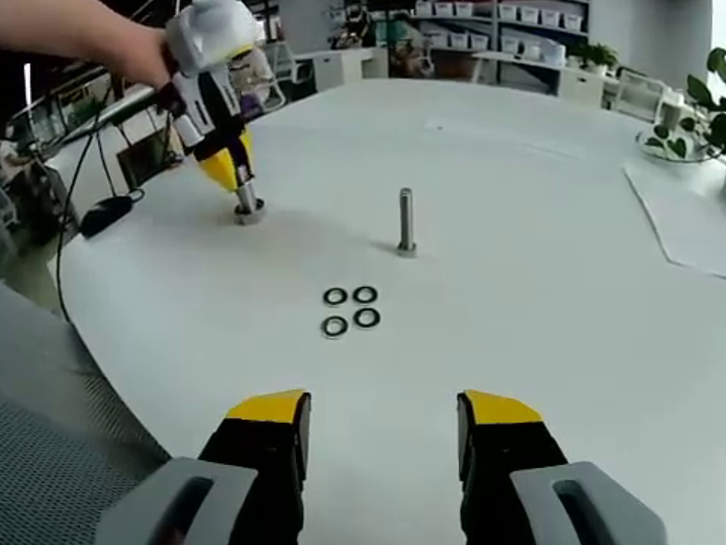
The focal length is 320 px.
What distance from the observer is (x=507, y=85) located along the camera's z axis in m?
3.938

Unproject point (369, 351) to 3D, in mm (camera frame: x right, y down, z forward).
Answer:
(4, 52, 207)

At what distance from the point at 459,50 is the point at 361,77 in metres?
2.026

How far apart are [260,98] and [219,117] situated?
2.402m

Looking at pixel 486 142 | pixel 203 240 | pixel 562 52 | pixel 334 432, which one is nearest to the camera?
pixel 334 432

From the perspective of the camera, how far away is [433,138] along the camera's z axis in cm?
49.1

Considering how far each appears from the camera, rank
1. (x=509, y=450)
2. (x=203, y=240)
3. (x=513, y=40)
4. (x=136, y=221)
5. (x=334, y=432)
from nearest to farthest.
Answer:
(x=509, y=450)
(x=334, y=432)
(x=203, y=240)
(x=136, y=221)
(x=513, y=40)

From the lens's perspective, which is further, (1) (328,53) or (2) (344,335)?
(1) (328,53)

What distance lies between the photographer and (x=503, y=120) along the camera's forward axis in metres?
0.562

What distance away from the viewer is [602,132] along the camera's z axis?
0.521 m

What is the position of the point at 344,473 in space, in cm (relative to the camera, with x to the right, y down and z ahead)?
(-1.0, 10.9, 14.8)

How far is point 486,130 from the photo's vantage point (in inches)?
20.08

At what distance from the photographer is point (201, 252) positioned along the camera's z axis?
0.313 m

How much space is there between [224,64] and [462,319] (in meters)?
0.318

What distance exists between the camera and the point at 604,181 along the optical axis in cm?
35.0

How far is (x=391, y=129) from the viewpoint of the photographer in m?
0.540

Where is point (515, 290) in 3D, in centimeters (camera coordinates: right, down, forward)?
(11.9, 1.5, 23.1)

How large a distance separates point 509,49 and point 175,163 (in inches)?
198.44

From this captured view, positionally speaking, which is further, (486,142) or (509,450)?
(486,142)

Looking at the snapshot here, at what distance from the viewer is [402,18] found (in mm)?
3097

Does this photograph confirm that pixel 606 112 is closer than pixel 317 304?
No

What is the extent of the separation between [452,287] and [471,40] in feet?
17.372

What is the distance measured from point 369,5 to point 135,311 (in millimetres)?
4352
